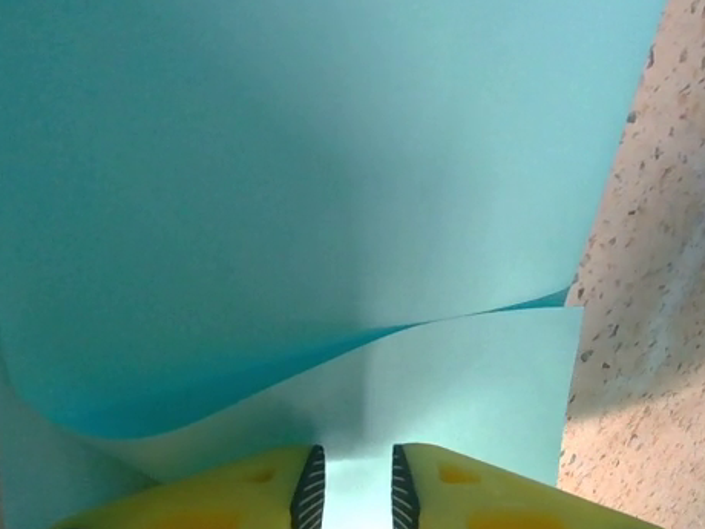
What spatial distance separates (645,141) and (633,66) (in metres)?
0.018

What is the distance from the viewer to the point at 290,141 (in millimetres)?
68

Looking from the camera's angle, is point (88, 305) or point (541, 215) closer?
point (88, 305)

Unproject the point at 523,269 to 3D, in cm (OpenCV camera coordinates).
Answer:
(3.0, 0.1, 10.5)

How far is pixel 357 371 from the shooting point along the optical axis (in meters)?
0.091

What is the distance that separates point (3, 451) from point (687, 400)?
193mm

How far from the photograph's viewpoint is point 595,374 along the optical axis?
14.1 cm

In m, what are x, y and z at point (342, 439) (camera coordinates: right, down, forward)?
(-0.002, 0.028, 0.096)

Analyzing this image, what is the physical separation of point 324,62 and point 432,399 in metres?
0.063

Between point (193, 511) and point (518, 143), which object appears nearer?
point (193, 511)

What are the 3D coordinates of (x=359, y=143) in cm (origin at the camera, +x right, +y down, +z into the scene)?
(0.1, -1.5, 7.3)

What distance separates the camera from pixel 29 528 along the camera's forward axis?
0.226 ft

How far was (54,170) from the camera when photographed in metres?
0.054

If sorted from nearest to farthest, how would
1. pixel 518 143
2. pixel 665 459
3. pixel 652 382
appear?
1. pixel 518 143
2. pixel 652 382
3. pixel 665 459

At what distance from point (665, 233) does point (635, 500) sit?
0.370ft

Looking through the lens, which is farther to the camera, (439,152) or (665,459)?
(665,459)

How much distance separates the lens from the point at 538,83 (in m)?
0.088

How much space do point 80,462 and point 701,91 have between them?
0.408ft

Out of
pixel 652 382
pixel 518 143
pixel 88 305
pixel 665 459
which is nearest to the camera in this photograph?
pixel 88 305

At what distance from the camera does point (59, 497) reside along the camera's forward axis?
0.069m

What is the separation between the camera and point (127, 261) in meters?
0.063

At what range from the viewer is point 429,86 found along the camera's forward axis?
2.99 inches

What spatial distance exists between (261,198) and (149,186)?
0.043ft
